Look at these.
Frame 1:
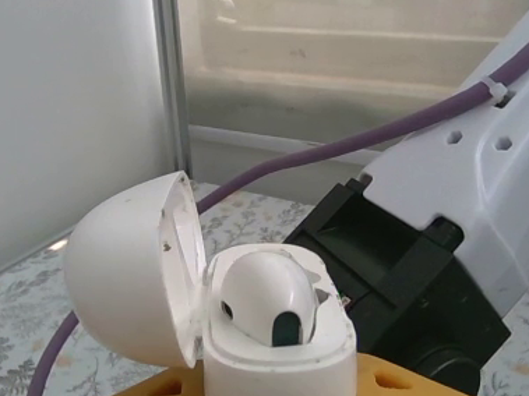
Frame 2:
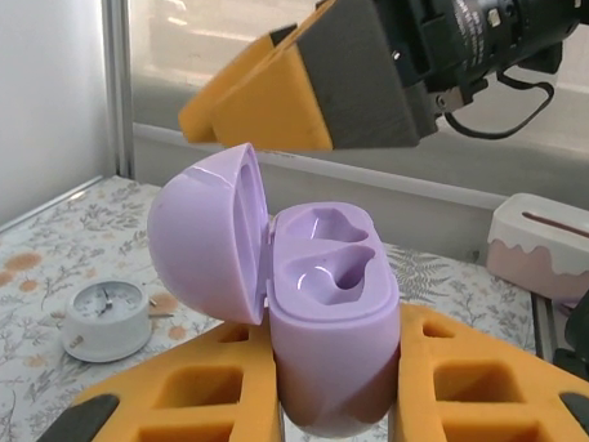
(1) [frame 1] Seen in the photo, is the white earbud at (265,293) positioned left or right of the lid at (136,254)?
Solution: right
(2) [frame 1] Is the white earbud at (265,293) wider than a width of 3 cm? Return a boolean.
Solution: false
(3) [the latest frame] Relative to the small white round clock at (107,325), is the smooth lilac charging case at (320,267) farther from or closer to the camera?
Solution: closer
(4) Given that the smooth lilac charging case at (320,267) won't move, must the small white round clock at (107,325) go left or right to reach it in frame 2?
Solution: right
